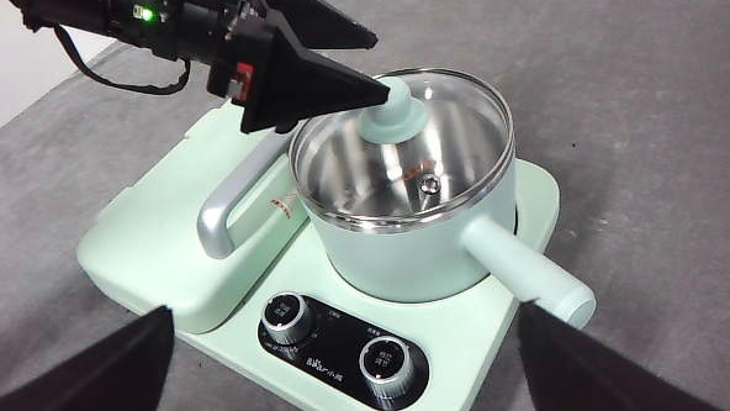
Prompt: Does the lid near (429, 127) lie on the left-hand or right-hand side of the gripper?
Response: Right.

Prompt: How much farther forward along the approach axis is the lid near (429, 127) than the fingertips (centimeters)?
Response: Roughly 26.3 centimeters.

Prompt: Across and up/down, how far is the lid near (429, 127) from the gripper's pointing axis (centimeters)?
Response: Right: 5.7 centimeters; down: 2.6 centimeters.

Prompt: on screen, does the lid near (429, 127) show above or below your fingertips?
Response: Above.

